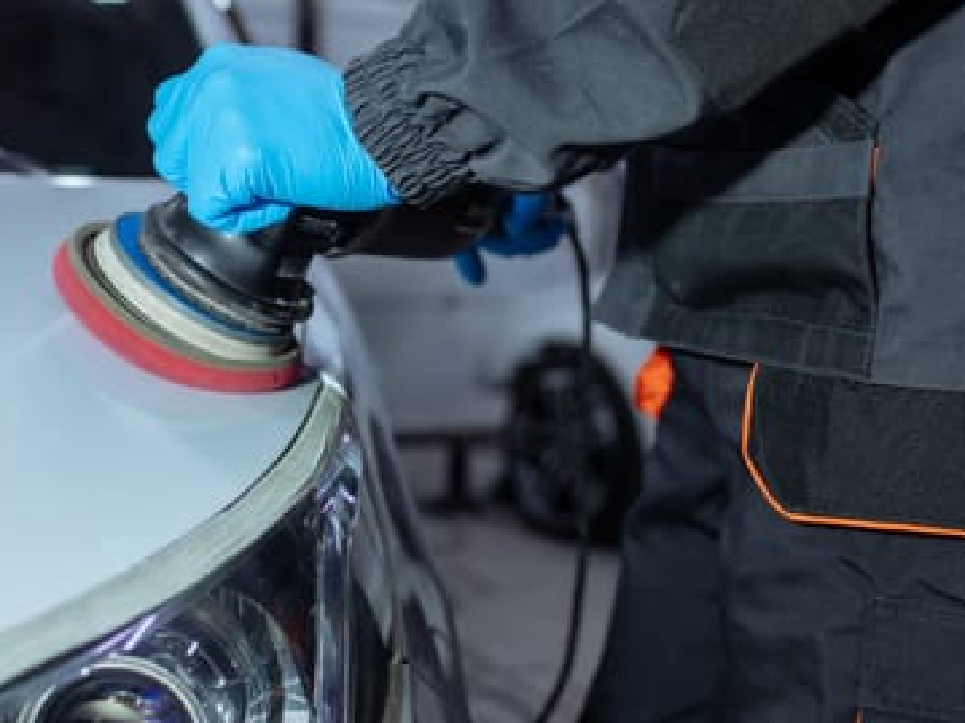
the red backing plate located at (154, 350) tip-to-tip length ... 141 millimetres
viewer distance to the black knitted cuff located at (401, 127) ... 940 millimetres
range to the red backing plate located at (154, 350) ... 955 millimetres
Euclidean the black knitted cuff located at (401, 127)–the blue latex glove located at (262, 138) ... 77 millimetres
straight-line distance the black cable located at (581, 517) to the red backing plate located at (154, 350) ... 567 millimetres
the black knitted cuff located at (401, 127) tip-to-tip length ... 85 millimetres
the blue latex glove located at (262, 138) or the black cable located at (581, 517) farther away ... the black cable
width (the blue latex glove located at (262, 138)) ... 103 millimetres
